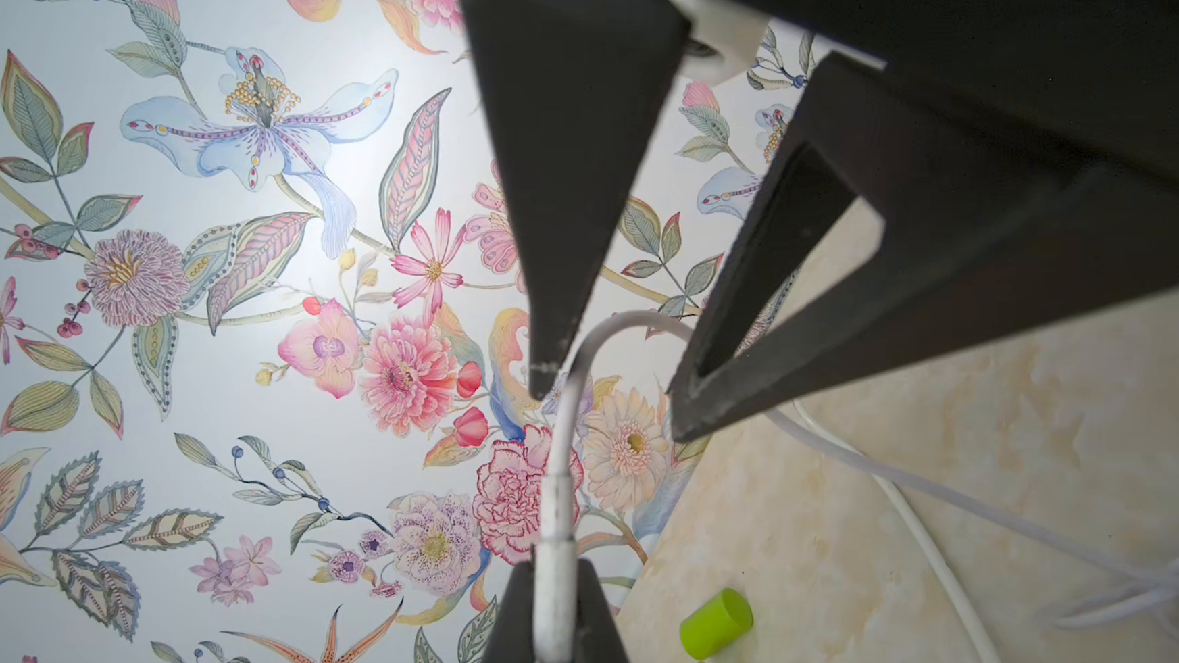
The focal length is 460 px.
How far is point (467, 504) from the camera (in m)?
0.53
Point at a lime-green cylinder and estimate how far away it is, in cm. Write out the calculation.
Location: (717, 624)
Edges: (684, 647), (746, 601)
Size in pixels = √((746 − 684)² + (647 − 601)²) = 77 px
Physical size ≈ 6.1 cm
Depth = focal length × physical size ÷ size in pixels = 460 × 6.1 ÷ 77 = 36.4 cm
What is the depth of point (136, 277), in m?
0.46
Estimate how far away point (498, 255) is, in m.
0.50
